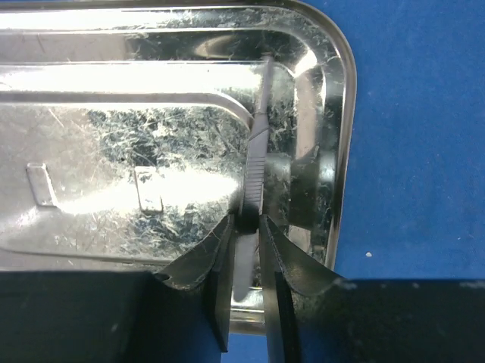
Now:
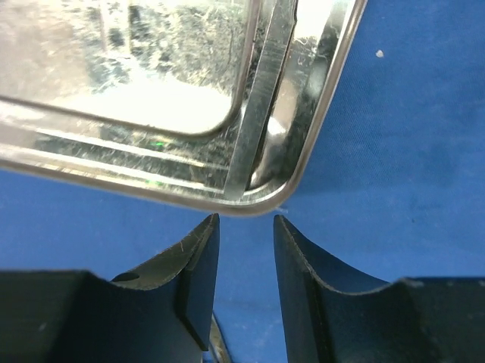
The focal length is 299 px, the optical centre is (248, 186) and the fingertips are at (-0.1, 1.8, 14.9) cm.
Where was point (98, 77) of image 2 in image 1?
[138, 229]
